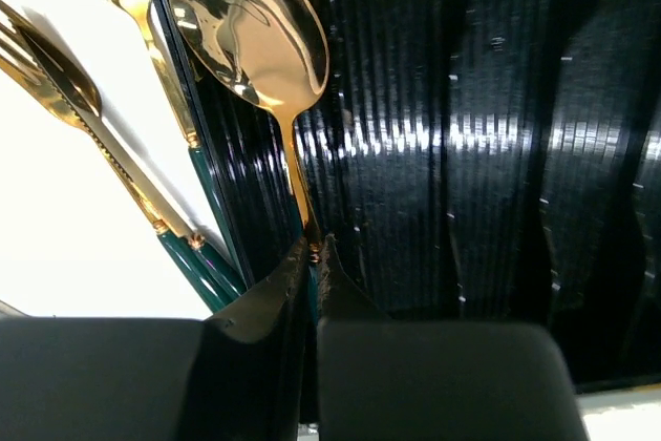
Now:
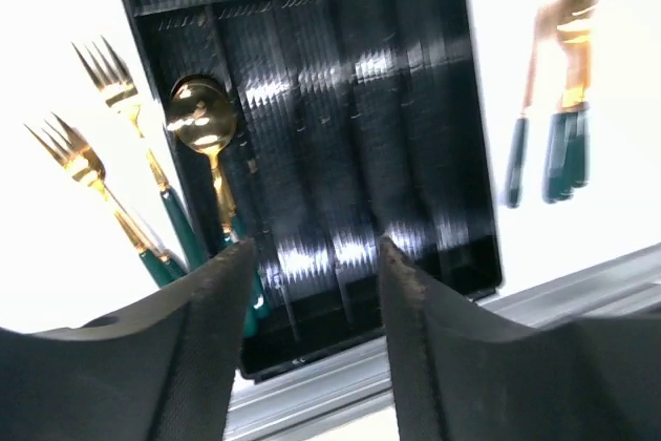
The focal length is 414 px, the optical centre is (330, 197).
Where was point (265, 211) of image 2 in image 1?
[359, 195]
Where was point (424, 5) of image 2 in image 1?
out of view
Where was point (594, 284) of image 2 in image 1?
out of view
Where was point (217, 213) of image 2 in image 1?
[280, 193]
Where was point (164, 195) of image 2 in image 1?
[194, 154]
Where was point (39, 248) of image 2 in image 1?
[16, 207]
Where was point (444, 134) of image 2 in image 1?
out of view
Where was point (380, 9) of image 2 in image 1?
out of view
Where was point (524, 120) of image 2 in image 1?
out of view
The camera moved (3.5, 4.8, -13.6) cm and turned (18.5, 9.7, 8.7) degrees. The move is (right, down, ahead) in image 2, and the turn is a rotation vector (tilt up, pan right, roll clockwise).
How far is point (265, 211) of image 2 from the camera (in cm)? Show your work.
Match in image 1: (359, 195)
Lens distortion: small
Without the rotation = (359, 195) rotated by (-18.5, -9.7, -8.7) degrees = (298, 334)
Parallax in y = 334 - 211 = 123 px
Pixels from centre = 334 - 197 = 137 px
Depth = (focal length * move down - pixels from centre * move ahead) / parallax = (414 * 4.8 - 137 * (-13.6)) / 123 = (1987.2 - (-1863.2)) / 123 = 3850.4 / 123 = 31.3 cm
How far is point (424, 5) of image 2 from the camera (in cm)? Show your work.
Match in image 1: out of view, so can't triangulate
Depth ~ 31.1 cm
